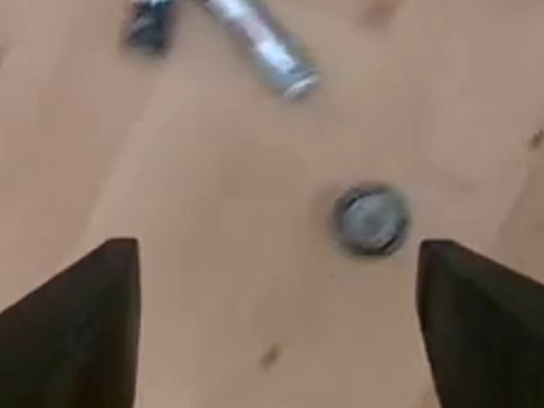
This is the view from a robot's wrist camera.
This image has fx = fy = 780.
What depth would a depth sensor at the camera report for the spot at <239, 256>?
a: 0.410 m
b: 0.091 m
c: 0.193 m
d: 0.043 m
c: 0.193 m
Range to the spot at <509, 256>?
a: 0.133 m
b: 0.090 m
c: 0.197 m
c: 0.197 m
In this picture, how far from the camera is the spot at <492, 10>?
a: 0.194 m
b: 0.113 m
a: 0.194 m
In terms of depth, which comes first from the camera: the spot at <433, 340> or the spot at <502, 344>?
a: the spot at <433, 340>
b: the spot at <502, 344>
b: the spot at <502, 344>
